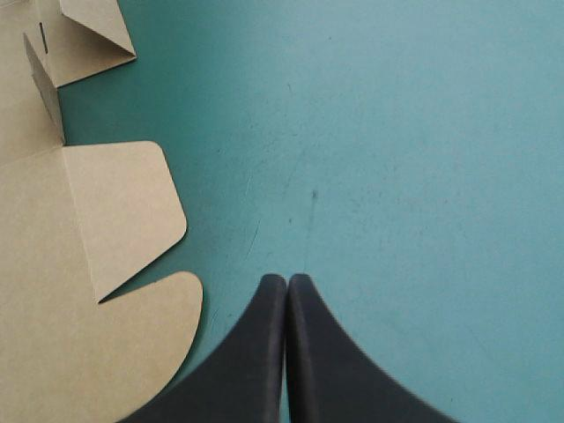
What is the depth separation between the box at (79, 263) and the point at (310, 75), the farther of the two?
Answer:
3.6 inches
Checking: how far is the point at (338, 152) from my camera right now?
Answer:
18.6 inches
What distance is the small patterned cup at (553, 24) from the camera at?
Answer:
The camera can't see the small patterned cup from here.
